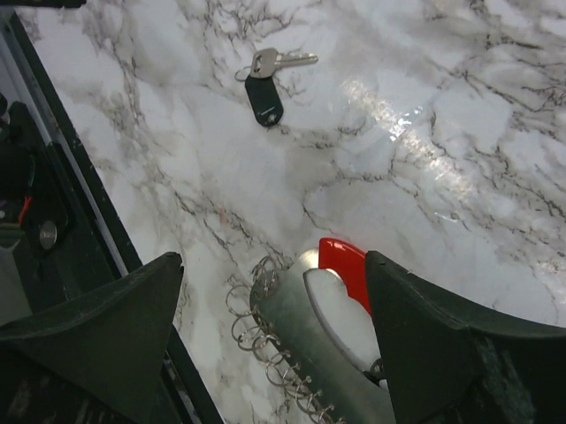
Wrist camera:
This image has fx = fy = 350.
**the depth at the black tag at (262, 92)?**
257mm

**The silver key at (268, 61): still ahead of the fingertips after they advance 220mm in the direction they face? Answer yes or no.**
no

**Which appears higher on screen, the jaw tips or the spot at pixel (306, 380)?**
the jaw tips

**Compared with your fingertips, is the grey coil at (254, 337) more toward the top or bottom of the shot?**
bottom

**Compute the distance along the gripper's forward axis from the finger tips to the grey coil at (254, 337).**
10mm

